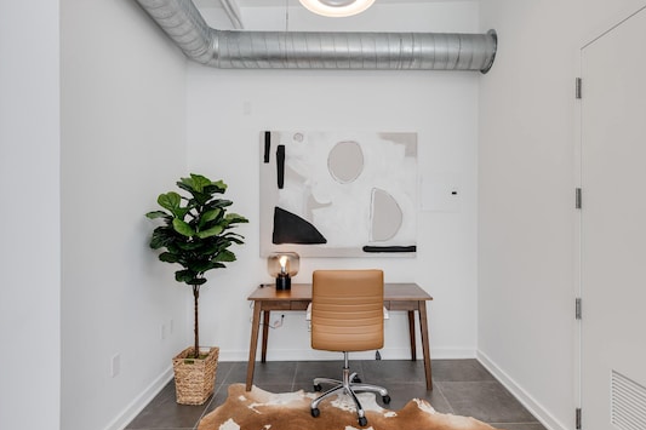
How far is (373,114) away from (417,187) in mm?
832

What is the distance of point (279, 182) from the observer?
3559 millimetres

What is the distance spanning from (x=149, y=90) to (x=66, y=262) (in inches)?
60.6

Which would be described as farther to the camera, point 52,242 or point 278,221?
point 278,221

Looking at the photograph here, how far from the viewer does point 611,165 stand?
1.79 metres

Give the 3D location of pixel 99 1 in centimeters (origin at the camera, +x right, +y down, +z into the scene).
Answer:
(-133, -127, 227)

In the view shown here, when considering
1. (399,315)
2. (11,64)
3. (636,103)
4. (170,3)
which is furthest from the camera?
(399,315)

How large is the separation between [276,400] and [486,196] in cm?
249

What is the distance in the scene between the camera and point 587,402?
75.6 inches

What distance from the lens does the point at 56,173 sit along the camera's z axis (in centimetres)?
95

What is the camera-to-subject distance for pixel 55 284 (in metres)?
0.93

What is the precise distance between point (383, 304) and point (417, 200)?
1.26 metres

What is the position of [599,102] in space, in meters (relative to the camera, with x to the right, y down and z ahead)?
(1.46, -0.59, 1.88)

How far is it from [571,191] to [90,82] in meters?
2.88

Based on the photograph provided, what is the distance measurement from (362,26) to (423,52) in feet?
2.51

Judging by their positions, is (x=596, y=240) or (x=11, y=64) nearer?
(x=11, y=64)

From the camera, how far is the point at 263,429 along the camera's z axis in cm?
225

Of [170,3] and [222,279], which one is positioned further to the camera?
[222,279]

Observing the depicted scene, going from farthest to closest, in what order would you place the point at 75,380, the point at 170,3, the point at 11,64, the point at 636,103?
the point at 170,3, the point at 75,380, the point at 636,103, the point at 11,64

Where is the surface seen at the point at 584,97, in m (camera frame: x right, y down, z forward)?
(1.46, -0.65, 1.99)

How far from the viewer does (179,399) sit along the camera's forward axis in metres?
2.66

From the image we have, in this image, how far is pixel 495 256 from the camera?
310 centimetres

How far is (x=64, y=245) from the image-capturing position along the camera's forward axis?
6.32 feet
